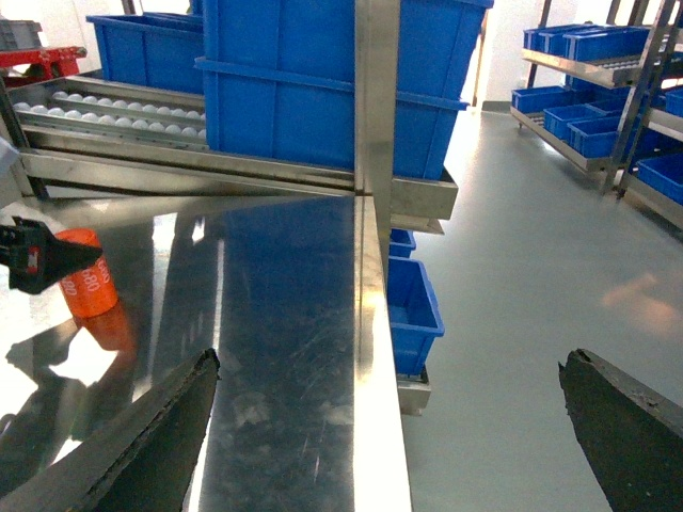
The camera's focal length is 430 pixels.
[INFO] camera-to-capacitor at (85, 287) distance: 436 millimetres
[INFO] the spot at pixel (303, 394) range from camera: 364 millimetres
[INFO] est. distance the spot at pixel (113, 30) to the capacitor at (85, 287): 999 millimetres
